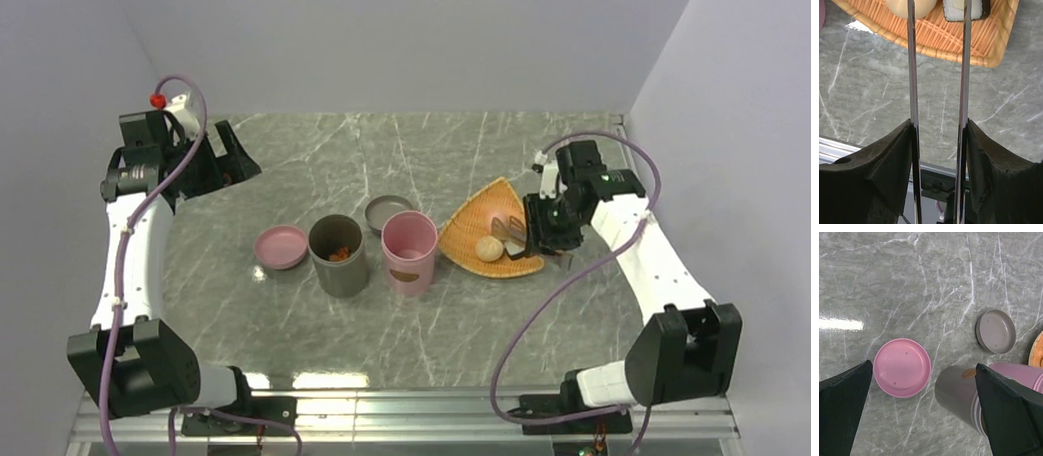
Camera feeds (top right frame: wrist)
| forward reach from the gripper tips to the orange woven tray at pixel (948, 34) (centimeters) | 12.1 |
